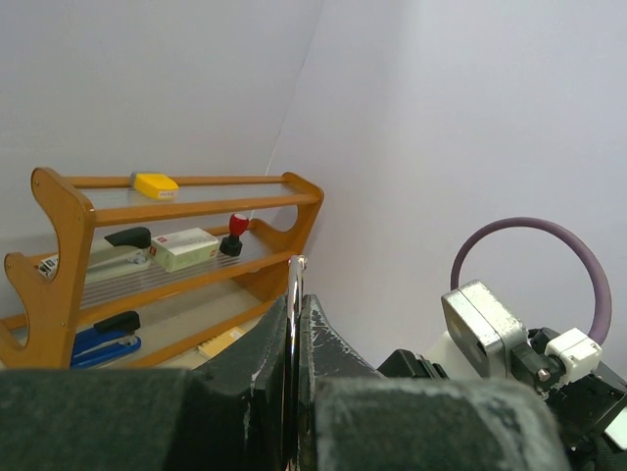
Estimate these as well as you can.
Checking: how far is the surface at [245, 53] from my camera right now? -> around 70.2 centimetres
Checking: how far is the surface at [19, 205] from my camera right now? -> around 51.3 centimetres
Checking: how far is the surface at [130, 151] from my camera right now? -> around 60.9 centimetres
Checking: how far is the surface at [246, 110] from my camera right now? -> around 77.5 centimetres
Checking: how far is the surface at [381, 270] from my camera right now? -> around 80.7 centimetres
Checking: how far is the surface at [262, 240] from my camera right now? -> around 85.9 centimetres
